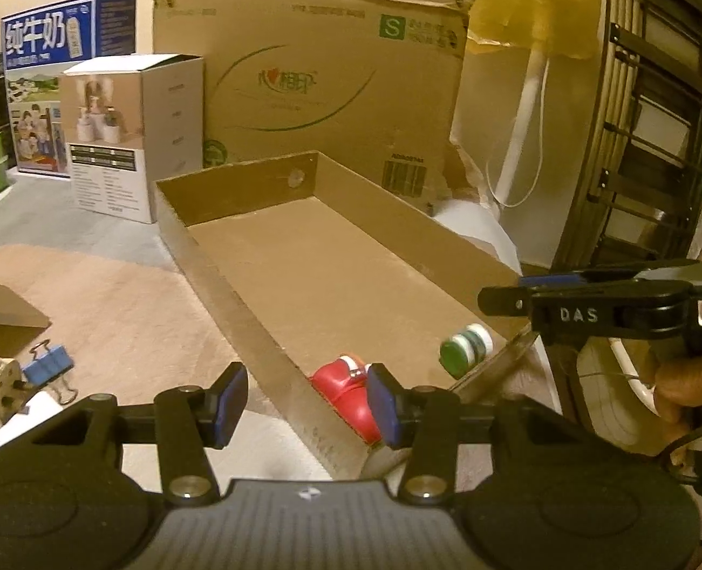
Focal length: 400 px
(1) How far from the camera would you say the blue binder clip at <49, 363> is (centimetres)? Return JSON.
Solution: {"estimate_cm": 23.0}
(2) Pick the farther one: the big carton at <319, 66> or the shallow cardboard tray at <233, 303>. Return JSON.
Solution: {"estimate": "big carton"}
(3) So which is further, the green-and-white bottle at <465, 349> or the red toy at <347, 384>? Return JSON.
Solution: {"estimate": "green-and-white bottle"}
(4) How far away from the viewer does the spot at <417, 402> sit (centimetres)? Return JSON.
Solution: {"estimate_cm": 10.5}
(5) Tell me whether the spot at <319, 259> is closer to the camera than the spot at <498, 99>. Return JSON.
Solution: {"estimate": true}
